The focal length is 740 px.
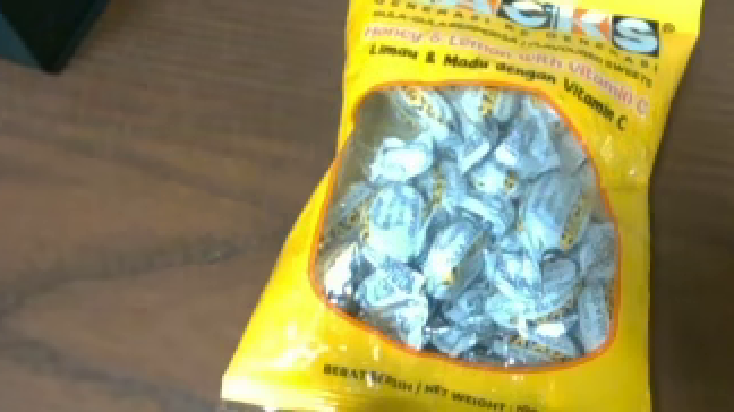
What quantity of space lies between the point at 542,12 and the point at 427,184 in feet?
0.256

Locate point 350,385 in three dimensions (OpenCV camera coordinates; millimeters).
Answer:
(-4, 45, 181)

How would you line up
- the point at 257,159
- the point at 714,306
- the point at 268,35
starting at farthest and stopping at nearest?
1. the point at 268,35
2. the point at 257,159
3. the point at 714,306

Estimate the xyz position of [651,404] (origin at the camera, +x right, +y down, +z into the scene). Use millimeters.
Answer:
(80, 55, 195)

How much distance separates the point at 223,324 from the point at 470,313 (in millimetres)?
73

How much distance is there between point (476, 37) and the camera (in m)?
0.214

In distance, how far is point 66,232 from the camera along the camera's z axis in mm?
227

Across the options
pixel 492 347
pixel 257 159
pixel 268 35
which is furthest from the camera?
pixel 268 35

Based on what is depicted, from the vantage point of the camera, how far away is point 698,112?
0.777ft

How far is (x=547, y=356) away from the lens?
17.9 cm

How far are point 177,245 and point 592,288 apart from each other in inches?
4.75

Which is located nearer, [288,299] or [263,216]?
[288,299]

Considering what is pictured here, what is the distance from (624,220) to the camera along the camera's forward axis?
196 millimetres

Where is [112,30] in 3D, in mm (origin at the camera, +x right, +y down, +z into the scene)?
(-85, -58, 261)

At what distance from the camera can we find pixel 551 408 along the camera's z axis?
17.5 cm

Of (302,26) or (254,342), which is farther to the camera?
(302,26)

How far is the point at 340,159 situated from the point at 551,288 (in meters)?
0.066

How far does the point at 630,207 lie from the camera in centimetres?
20.0

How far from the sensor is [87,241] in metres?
0.226

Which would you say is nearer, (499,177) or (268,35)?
(499,177)

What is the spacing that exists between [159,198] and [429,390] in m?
0.105

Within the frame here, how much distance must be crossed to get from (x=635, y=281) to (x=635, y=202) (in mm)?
25

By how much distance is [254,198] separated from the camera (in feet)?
0.754
